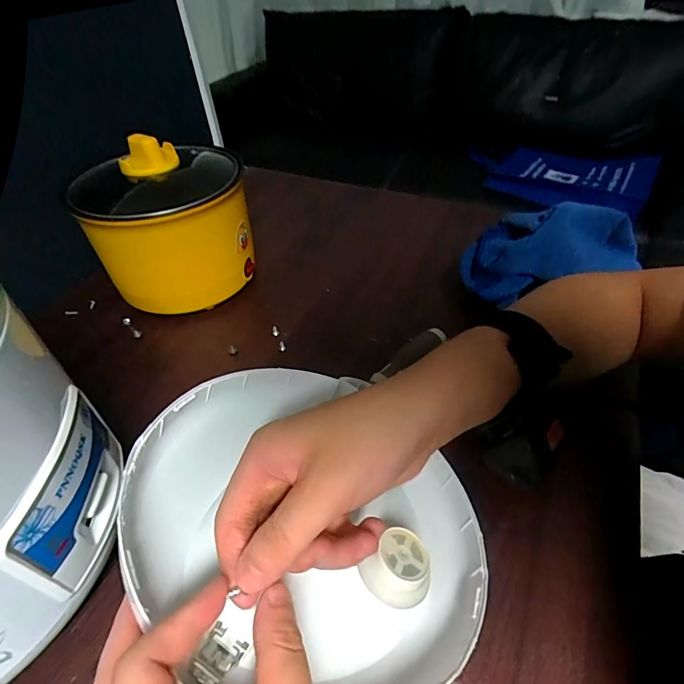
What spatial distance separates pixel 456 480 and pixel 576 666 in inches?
4.46

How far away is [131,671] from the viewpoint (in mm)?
138

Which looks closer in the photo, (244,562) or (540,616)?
(244,562)

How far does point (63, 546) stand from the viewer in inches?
8.46

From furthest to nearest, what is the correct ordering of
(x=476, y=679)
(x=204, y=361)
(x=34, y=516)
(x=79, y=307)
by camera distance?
(x=79, y=307) → (x=204, y=361) → (x=476, y=679) → (x=34, y=516)

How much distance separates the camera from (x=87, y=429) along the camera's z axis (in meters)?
0.239

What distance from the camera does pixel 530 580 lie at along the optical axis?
0.260 m

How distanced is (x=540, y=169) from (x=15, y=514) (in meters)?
1.505

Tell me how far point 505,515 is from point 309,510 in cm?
17.9

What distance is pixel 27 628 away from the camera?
0.683 feet

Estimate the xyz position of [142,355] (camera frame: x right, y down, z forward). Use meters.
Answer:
(-0.210, 0.014, 0.437)

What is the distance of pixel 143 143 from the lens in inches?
15.63

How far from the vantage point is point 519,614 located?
0.248m

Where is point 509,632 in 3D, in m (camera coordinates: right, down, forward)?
(0.098, 0.169, 0.243)

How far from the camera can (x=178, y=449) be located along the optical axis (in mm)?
259

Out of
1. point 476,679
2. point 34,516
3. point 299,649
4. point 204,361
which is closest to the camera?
point 299,649

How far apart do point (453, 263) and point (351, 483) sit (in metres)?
0.436

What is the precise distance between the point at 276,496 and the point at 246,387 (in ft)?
0.395

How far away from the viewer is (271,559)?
169mm

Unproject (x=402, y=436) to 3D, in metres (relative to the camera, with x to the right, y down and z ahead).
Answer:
(0.028, 0.044, 0.193)

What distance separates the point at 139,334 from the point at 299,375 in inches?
8.81

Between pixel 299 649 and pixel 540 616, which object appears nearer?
pixel 299 649
